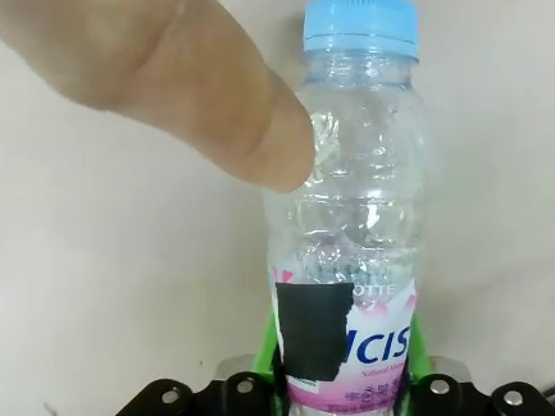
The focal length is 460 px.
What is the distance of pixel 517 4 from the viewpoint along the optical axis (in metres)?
0.14

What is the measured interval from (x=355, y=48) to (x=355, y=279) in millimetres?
57

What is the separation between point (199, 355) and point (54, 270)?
0.219 ft

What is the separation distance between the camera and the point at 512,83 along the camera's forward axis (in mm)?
144

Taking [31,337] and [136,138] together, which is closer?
[136,138]

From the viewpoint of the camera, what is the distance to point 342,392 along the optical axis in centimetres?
11.4

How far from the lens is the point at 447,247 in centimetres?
15.8

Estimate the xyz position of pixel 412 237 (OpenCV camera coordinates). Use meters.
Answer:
(0.033, 0.007, 0.112)

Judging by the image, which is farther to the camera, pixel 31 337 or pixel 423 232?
pixel 31 337

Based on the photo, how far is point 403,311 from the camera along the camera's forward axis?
0.11 metres

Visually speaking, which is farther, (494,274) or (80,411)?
(80,411)

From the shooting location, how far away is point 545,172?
5.88 inches

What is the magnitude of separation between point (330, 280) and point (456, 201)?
0.07 meters

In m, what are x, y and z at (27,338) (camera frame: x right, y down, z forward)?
(-0.111, 0.056, 0.179)

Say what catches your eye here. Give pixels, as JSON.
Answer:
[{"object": "clear plastic bottle", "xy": [346, 222]}]

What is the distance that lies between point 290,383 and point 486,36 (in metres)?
0.13

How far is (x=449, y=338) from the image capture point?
16.5 cm

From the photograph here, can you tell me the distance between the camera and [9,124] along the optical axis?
0.16 m
